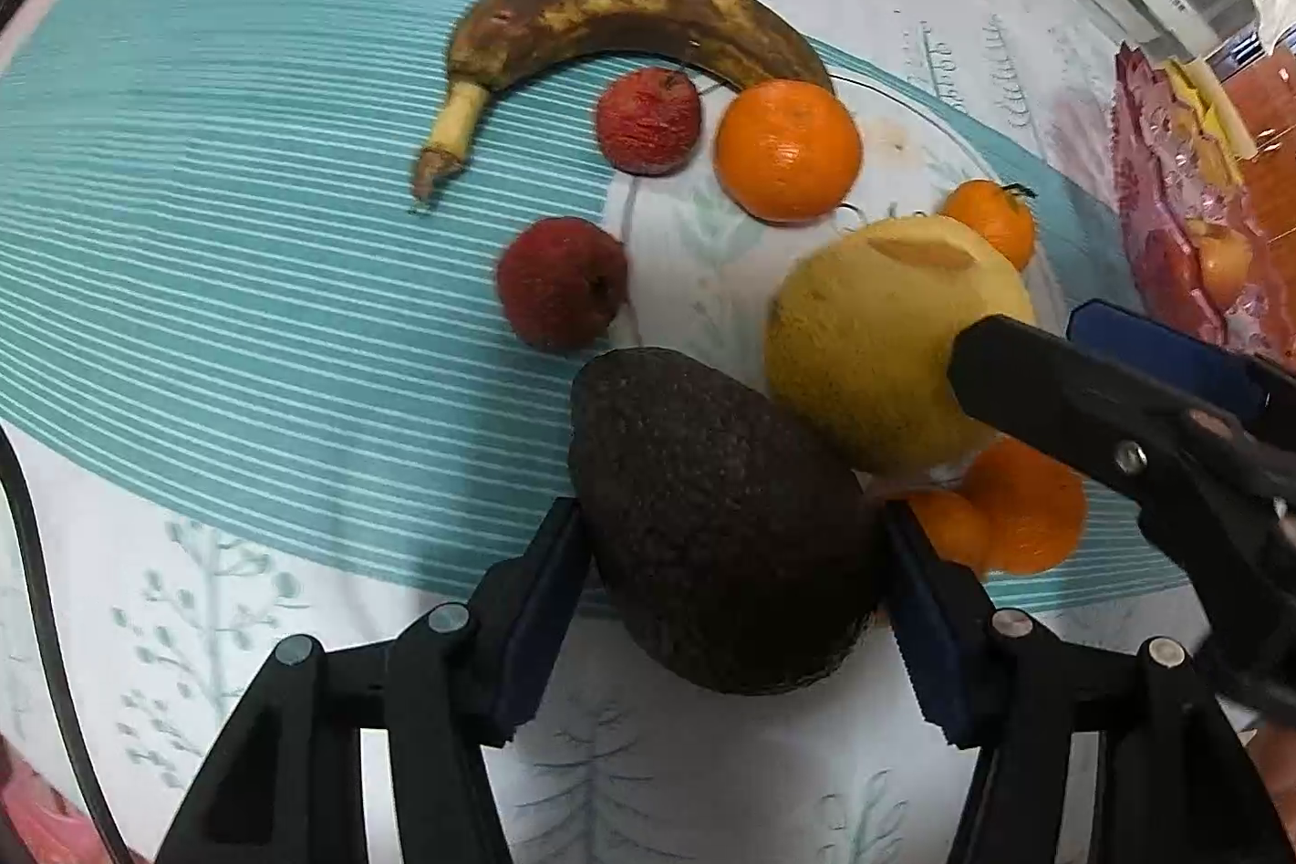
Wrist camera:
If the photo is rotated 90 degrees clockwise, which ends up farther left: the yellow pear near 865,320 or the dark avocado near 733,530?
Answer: the dark avocado
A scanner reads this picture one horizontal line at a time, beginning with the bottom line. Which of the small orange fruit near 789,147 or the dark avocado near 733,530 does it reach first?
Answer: the dark avocado
